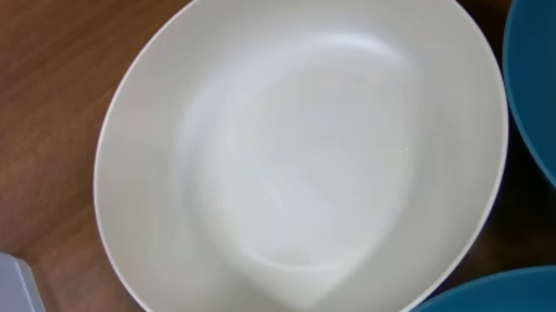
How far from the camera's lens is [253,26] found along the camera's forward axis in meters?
0.293

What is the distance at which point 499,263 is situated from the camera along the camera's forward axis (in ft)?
0.708

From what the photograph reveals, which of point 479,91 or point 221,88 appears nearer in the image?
point 479,91

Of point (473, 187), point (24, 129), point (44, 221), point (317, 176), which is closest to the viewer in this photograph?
point (473, 187)

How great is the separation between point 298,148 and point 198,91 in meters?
0.070

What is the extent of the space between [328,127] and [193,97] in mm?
82

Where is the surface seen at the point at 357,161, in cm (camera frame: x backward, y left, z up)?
(-26.0, -4.4, -0.3)

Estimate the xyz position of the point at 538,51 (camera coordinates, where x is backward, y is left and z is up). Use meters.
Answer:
(-0.222, -0.125, 0.050)

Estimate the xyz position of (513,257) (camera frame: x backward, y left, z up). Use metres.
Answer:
(-0.215, -0.111, -0.048)

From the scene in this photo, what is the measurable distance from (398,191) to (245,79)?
117mm

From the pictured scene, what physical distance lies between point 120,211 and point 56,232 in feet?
0.294

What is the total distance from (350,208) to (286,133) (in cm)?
6.1

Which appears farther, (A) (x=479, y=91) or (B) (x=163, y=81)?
(B) (x=163, y=81)

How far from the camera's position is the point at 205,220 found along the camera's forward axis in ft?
0.903

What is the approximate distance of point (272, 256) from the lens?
257mm

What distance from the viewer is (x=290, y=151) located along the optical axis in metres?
0.277

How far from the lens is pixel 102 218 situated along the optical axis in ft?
0.811

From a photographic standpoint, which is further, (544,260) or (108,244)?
(108,244)

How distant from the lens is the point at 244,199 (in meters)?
0.276

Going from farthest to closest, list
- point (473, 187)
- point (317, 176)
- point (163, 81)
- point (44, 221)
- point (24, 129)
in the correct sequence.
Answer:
1. point (24, 129)
2. point (44, 221)
3. point (163, 81)
4. point (317, 176)
5. point (473, 187)

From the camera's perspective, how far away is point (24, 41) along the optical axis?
0.403m

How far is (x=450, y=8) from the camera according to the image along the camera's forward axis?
0.228m

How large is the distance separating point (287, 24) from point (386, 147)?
0.315 ft
